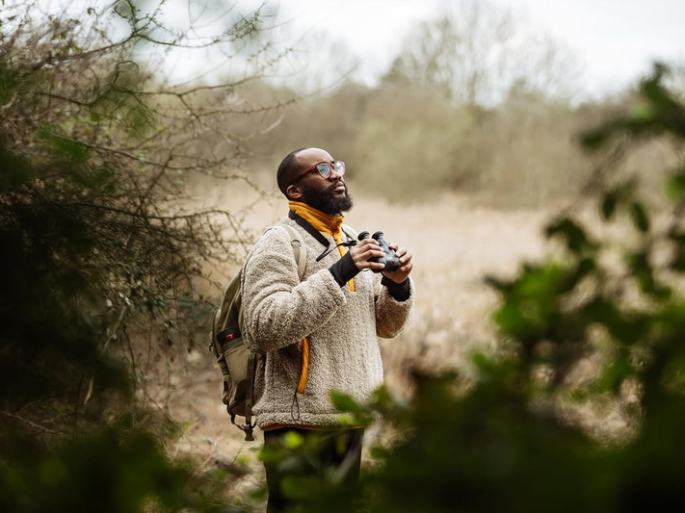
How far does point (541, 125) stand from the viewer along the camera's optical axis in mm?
23538

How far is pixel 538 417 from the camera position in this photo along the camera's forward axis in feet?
2.56

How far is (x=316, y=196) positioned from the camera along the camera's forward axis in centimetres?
319

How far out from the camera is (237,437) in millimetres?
6695

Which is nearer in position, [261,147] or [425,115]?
[261,147]

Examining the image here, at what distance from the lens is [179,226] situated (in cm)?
458

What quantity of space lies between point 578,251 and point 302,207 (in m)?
2.39

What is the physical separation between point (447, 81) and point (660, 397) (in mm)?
27994

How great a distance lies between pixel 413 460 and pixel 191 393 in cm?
688

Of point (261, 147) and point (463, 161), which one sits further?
point (463, 161)

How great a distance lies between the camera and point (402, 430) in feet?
2.88

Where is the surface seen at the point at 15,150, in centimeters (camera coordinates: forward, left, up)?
(305, 136, 44)

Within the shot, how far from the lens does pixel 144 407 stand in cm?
447

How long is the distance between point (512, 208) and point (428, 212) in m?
4.02

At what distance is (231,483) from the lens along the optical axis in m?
1.44

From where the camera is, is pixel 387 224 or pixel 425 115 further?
pixel 425 115

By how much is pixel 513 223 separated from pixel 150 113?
15582 millimetres

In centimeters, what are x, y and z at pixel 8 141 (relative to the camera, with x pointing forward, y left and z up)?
(290, 133, 45)

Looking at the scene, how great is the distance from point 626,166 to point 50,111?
11.8ft

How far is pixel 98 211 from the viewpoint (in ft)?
9.85

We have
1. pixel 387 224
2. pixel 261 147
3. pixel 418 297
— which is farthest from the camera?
pixel 387 224

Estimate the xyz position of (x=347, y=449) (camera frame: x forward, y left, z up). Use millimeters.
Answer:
(2885, -19, -768)

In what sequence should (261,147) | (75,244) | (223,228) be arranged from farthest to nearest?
(261,147), (223,228), (75,244)
